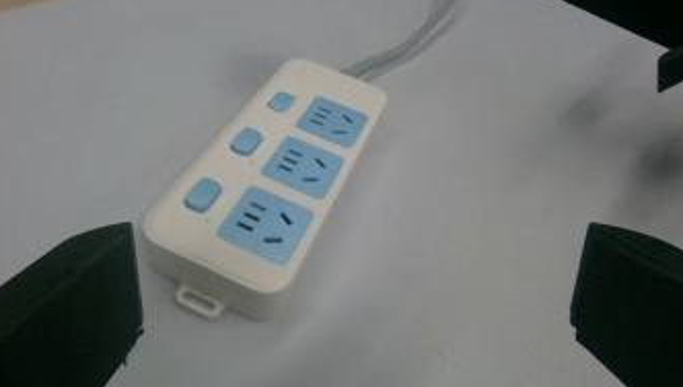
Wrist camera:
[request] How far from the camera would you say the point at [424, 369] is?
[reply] 8.0 inches
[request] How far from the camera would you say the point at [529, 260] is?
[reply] 10.3 inches
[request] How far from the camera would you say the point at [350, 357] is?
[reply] 7.9 inches
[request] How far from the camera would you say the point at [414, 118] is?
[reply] 12.8 inches
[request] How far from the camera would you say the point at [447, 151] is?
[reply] 12.2 inches
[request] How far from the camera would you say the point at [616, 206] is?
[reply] 12.2 inches
